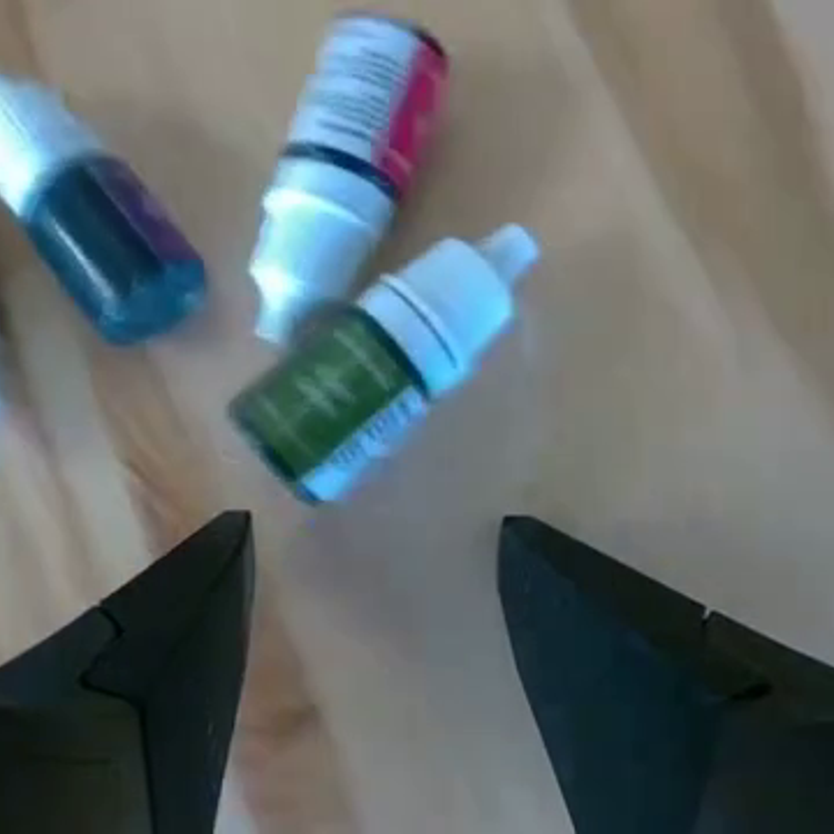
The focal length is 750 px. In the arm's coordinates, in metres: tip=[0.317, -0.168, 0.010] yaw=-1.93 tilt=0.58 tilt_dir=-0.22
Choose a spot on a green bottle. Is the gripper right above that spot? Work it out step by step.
Green bottle: pixel (371, 360)
Where the gripper would land: (389, 555)
Error right in the picture ~ -0.002 m
Error up in the picture ~ 0.024 m
Picture right, in the arm's axes = (cos(yaw), sin(yaw)) = (cos(-1.93), sin(-1.93)) = (-0.352, -0.936)
Picture up, in the arm's axes = (-sin(yaw), cos(yaw)) = (0.936, -0.352)
Move = error right * picture right + error up * picture up = -0.002 * (-0.352, -0.936) + 0.024 * (0.936, -0.352) = (0.023, -0.007) m
Goal = tip + move = (0.317, -0.168) + (0.023, -0.007) = (0.340, -0.175) m
Length of the move = sqrt(0.023**2 + (-0.007)**2) = 0.024 m
Lined up (within 0.02 m)? 0.024 >= 0.02, so no
